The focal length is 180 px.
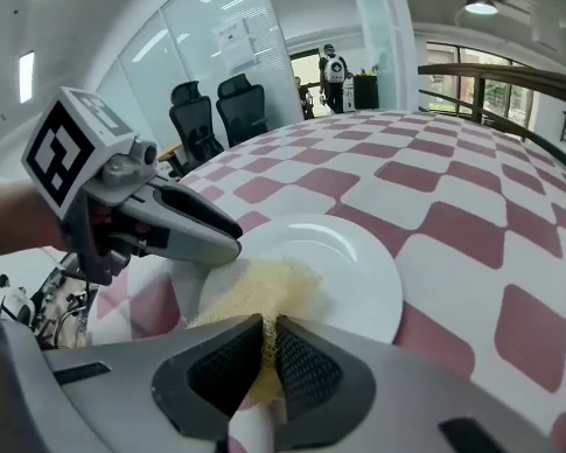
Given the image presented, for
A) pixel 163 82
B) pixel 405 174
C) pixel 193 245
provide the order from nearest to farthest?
pixel 193 245, pixel 405 174, pixel 163 82

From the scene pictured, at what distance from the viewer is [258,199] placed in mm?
260

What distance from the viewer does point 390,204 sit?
183mm

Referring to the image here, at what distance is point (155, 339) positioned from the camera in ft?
0.194

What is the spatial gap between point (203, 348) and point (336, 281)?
10.2 centimetres

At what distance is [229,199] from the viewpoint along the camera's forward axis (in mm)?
287

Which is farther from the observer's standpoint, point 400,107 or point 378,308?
point 400,107

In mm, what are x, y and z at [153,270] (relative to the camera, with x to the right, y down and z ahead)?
(-165, 56, 188)

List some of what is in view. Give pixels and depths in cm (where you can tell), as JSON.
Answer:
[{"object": "person", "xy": [332, 69]}, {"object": "sponge", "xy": [259, 281]}, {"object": "plate", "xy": [347, 264], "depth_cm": 13.7}]

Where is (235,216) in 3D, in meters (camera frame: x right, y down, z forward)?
(-0.067, -0.014, 0.240)

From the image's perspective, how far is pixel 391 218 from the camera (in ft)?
0.549

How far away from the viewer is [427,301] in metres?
0.101

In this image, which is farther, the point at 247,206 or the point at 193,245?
the point at 247,206

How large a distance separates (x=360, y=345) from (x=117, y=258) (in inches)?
7.45

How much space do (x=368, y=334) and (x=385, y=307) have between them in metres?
0.022

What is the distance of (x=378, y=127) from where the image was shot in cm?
40.2

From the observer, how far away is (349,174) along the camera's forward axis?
0.251 m

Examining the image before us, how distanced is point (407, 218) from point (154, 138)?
9.933ft
